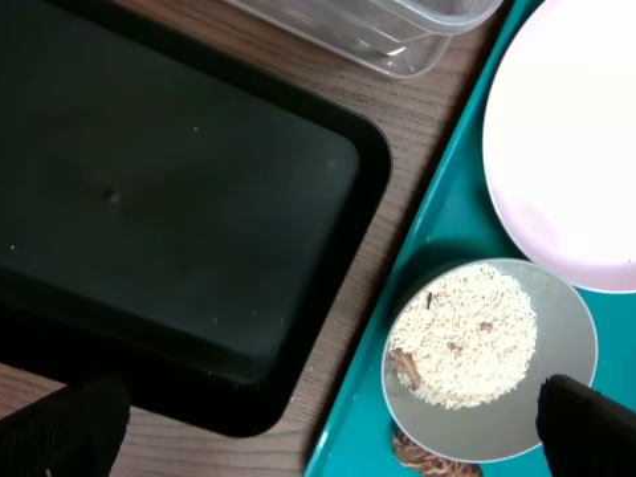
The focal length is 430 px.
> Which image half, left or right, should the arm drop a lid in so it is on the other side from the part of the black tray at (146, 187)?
Right
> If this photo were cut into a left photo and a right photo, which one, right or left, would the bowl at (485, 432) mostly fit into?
Right
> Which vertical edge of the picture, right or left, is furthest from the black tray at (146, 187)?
Right
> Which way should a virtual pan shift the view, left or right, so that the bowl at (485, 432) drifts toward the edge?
Left
